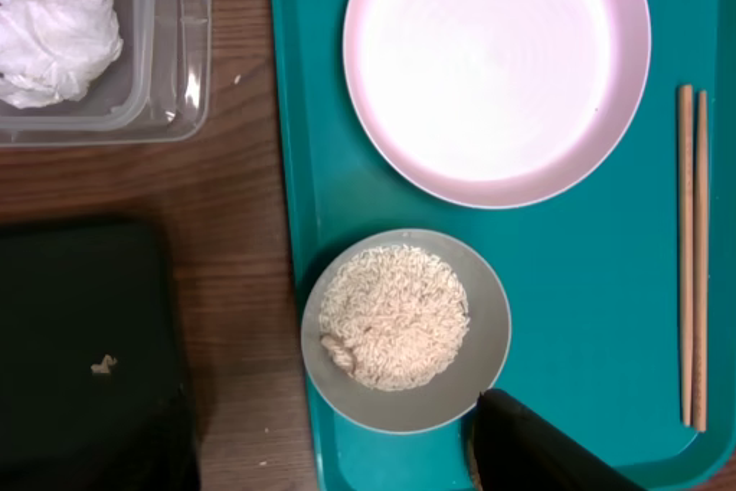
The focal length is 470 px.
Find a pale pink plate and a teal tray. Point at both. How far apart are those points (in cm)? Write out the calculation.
Pale pink plate: pixel (496, 66), depth ~ 29.2 cm
Teal tray: pixel (579, 249), depth ~ 31.5 cm
Difference in the image plane ~ 13.2 cm
Depth difference = 31.5 - 29.2 = 2.3 cm
Distance = sqrt(difference in the image plane**2 + depth difference**2) = sqrt(13.2**2 + 2.3**2) = 13.4 cm
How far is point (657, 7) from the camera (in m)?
0.30
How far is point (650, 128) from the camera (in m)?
0.31
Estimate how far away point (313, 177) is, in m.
0.29
